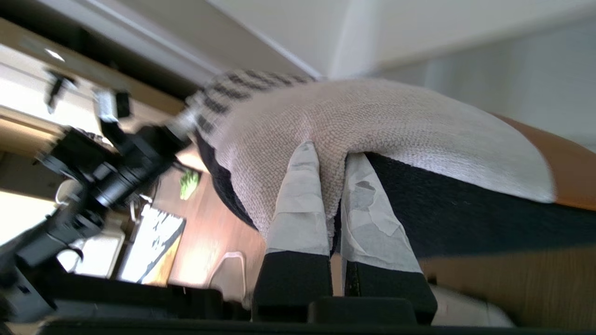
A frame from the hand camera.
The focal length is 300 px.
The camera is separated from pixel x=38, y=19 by 58.8 cm.
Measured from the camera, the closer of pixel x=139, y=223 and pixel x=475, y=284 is pixel x=475, y=284.
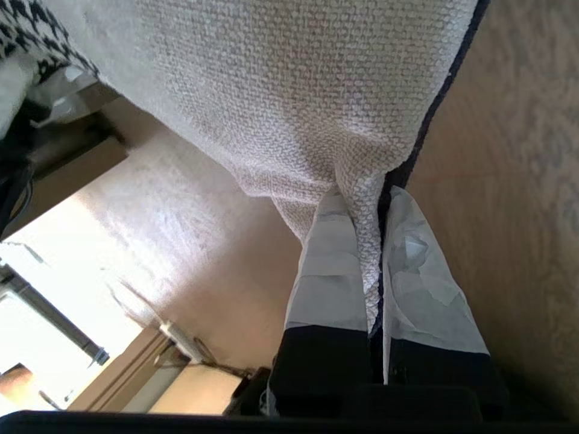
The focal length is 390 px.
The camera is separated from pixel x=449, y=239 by 42.9 cm.
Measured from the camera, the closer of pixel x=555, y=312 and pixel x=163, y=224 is pixel x=555, y=312.
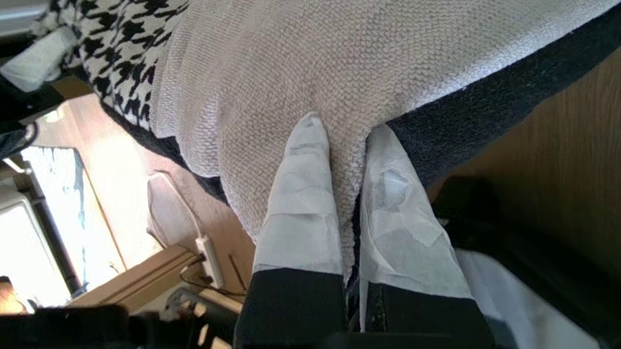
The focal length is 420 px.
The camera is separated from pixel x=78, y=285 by 336.0 cm.
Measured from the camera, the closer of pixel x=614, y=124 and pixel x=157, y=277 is pixel x=614, y=124.
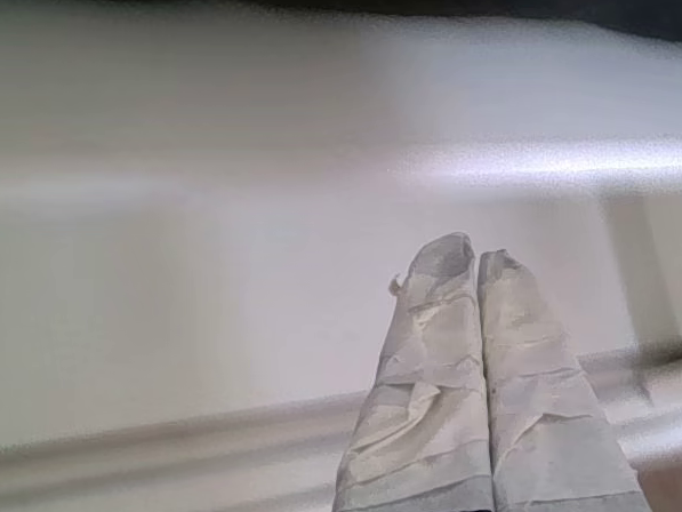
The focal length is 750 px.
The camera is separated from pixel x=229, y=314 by 62.4 cm.
